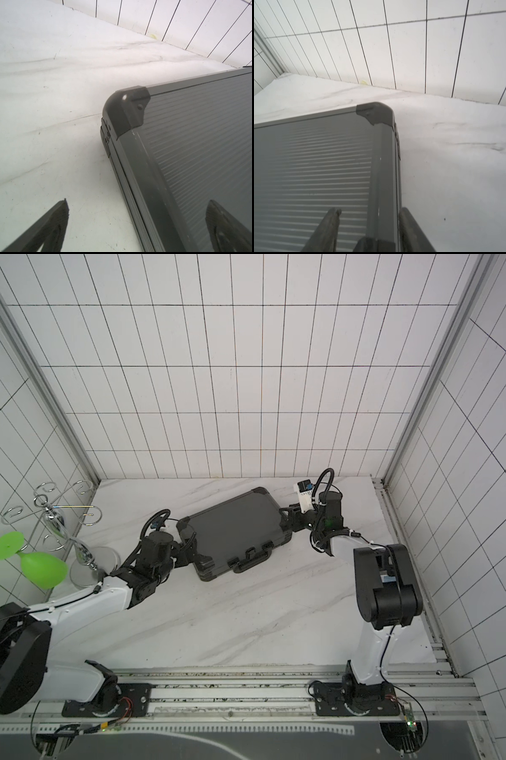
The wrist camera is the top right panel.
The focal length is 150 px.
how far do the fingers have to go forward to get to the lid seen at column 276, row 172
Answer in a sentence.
In the pointing direction, the distance still to close between the jaws and the lid seen at column 276, row 172 is 9.0 cm.
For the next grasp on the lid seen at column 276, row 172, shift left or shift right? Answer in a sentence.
Relative to the end effector, the lid seen at column 276, row 172 falls on the left.
